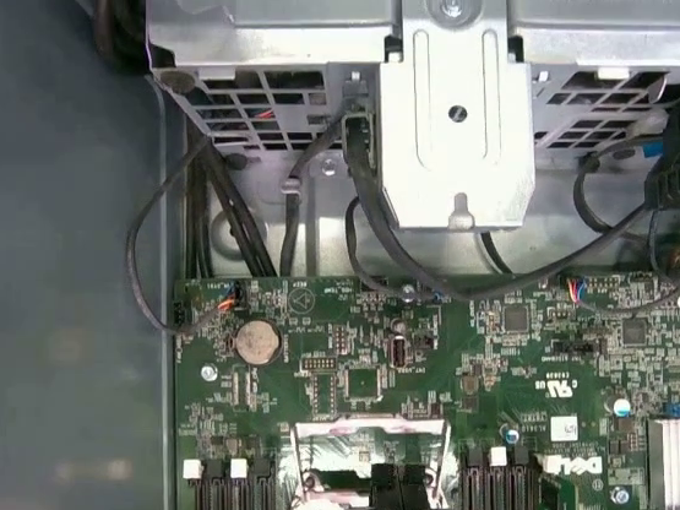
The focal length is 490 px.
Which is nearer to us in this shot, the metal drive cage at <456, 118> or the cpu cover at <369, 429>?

The metal drive cage

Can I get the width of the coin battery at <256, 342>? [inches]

About 0.8 inches

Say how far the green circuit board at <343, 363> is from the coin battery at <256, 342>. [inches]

About 1.6 inches

